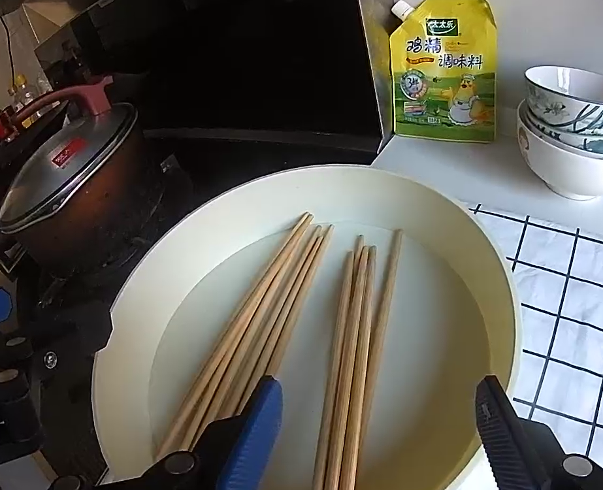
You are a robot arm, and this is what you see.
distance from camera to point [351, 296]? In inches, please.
11.7 inches
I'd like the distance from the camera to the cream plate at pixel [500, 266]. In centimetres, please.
21.6 centimetres
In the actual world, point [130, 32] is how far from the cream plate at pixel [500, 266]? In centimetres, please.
64.5 centimetres
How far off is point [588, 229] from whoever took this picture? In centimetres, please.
30.8 centimetres
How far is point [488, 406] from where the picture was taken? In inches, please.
3.5 inches
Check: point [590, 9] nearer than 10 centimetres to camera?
no
